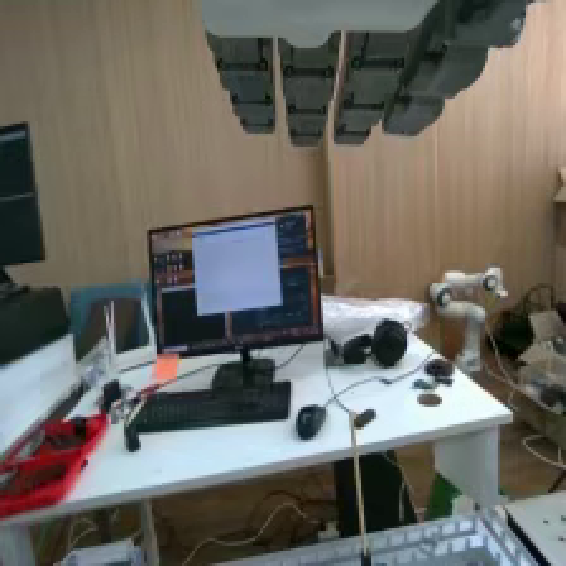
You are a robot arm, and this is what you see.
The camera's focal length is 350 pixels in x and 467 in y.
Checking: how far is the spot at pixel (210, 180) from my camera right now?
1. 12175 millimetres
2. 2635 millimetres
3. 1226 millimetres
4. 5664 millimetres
2

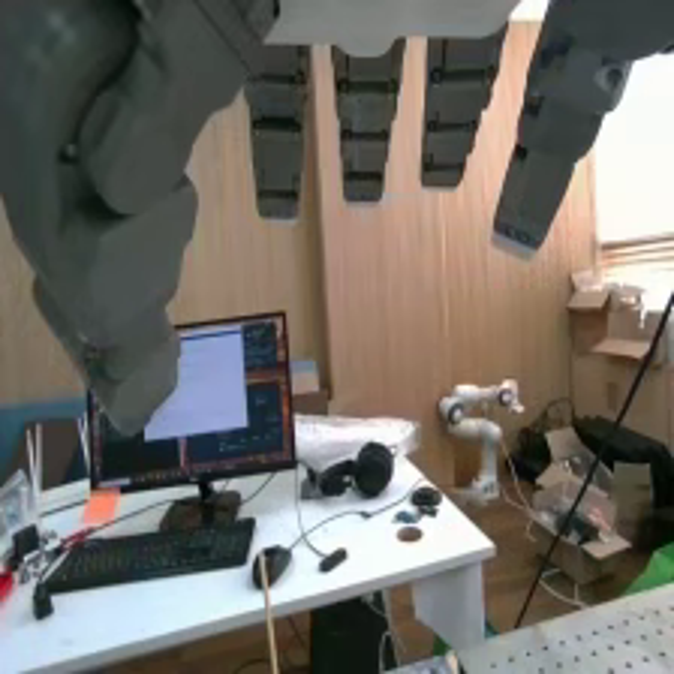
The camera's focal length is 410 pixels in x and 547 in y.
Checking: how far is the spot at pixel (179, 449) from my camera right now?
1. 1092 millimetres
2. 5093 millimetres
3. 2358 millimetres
1

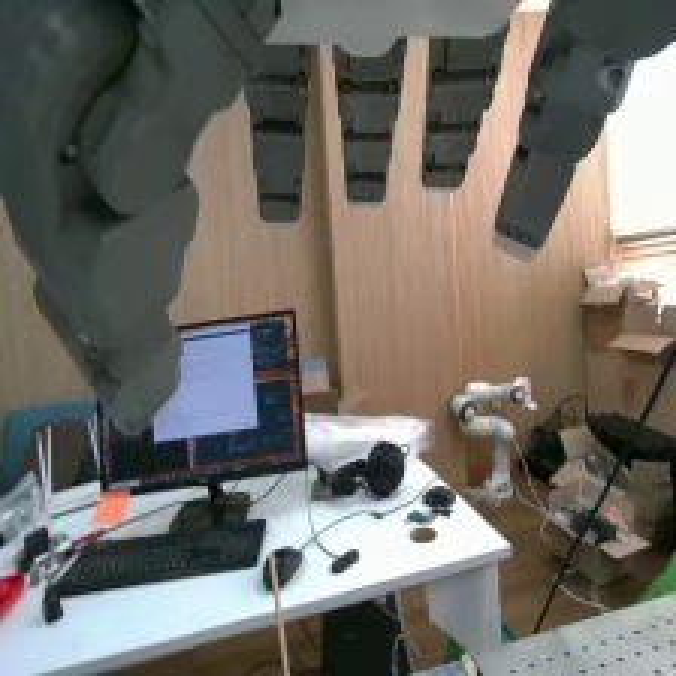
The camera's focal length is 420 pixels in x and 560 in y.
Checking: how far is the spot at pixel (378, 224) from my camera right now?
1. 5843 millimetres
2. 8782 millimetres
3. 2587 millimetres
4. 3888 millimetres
3

